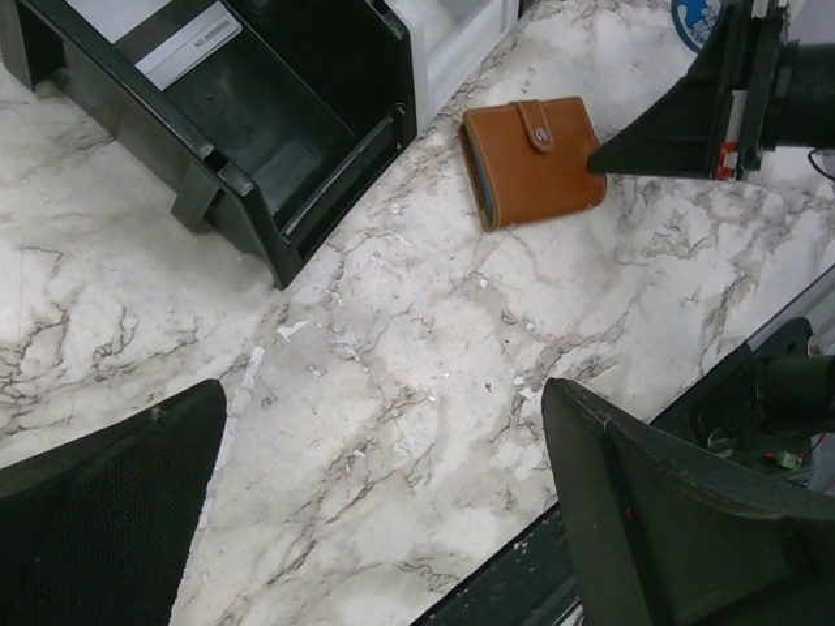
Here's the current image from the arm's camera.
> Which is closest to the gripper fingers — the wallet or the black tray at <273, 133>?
the black tray
